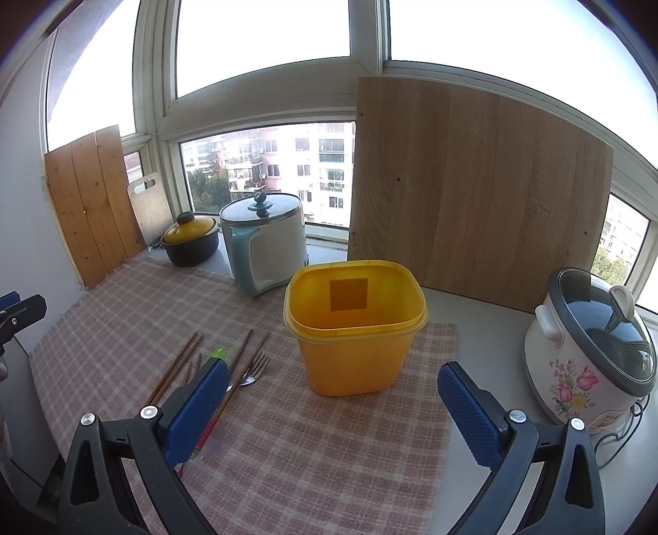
Locate the teal handle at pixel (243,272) in 3D relative to the camera. Output x, y, z in cm, where the axes are x right, y down, z forward.
(-15.1, -2.4, 41.3)

